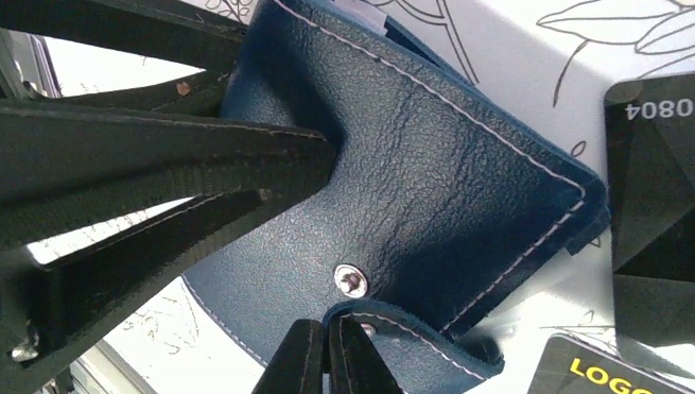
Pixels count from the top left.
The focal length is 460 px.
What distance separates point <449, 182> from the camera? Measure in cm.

I'd say 8.3 centimeters.

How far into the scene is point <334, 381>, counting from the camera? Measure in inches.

It's 2.8 inches away.

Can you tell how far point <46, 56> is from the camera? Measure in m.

I'd estimate 0.181 meters.

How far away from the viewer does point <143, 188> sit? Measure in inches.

It's about 2.5 inches away.

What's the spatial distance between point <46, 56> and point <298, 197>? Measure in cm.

approx 15.6 centimeters

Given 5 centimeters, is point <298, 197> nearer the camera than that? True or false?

false

